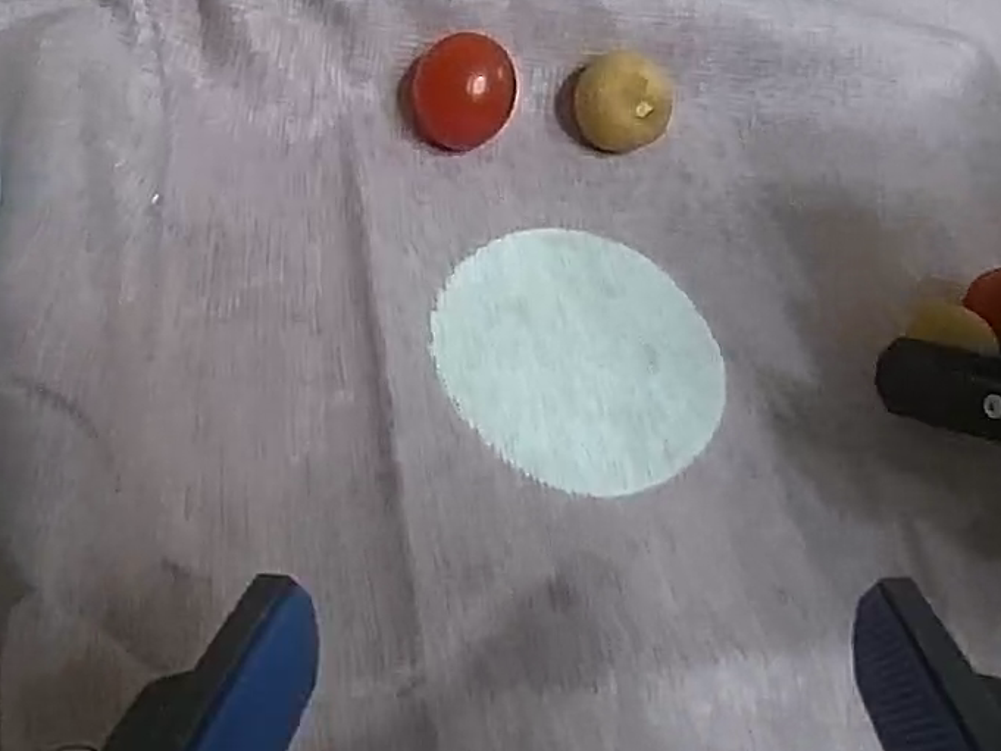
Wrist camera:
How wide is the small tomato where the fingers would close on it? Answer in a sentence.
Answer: The true width of the small tomato is 0.028 m.
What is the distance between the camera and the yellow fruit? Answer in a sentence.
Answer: The yellow fruit lies at roughly 0.218 m from the camera.
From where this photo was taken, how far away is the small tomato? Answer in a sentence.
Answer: The small tomato has a depth from the camera of 0.211 m.
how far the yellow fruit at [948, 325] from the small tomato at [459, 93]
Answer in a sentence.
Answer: Between the yellow fruit and the small tomato, the distance is 0.136 m.
